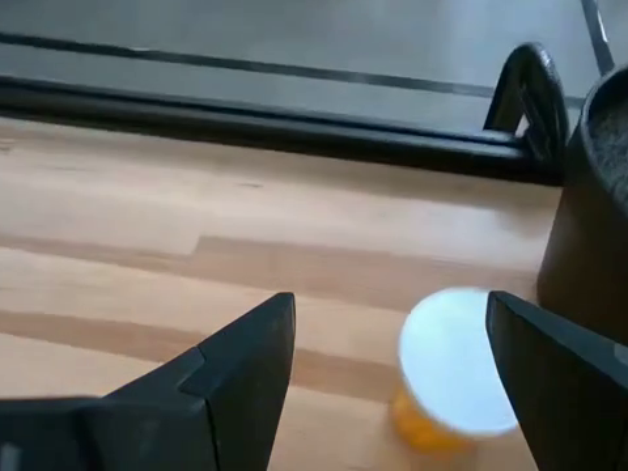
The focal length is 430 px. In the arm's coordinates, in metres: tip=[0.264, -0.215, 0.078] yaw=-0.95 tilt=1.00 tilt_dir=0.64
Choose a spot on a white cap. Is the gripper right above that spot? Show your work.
White cap: pixel (448, 366)
Where the gripper would land: (394, 345)
Offset right in the image ≈ 0.016 m
Offset up in the image ≈ -0.007 m
Image right, in the arm's axes = (cos(yaw), sin(yaw)) = (cos(-0.95), sin(-0.95)) = (0.582, -0.813)
Image up, in the arm's axes = (-sin(yaw), cos(yaw)) = (0.813, 0.582)
Move = offset right * image right + offset up * image up = 0.016 * (0.582, -0.813) + (-0.007) * (0.813, 0.582) = (0.004, -0.017) m
Target = tip + move = (0.264, -0.215) + (0.004, -0.017) = (0.268, -0.232) m
Distance to move = sqrt(0.004^2 + (-0.017)^2) = 0.017 m
Lined up (within 0.02 m)? 0.017 < 0.02, so yes
